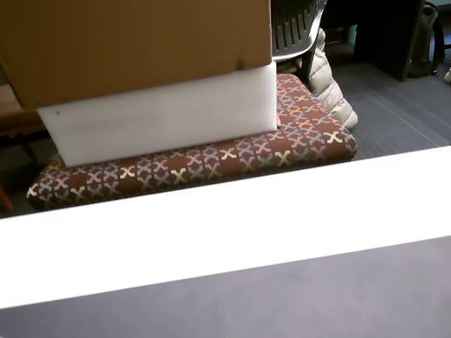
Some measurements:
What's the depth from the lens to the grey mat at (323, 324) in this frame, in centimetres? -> 12.7cm.
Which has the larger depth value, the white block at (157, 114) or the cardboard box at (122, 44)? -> The white block is further.
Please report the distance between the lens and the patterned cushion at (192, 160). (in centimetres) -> That's 53.0cm.
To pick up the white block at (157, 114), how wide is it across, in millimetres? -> Something like 108mm.
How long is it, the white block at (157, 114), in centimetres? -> It measures roughly 39.6cm.
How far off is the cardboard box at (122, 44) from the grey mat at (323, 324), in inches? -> The distance is about 18.3in.
